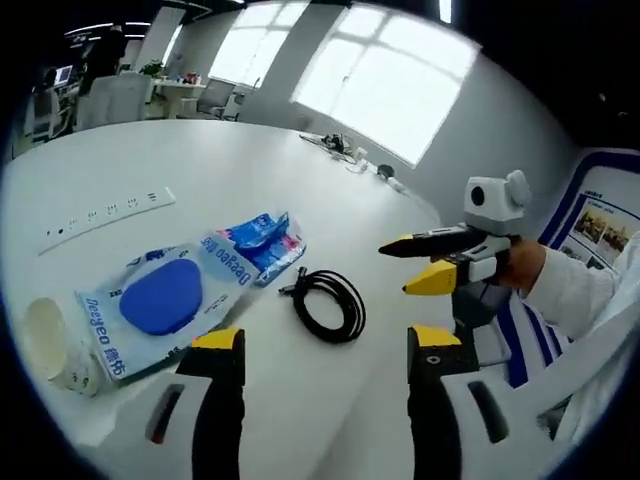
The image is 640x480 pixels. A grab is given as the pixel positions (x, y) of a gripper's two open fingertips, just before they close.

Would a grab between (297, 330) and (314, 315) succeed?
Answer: Yes

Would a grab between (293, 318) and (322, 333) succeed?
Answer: No

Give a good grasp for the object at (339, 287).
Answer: [[287, 275], [314, 296]]

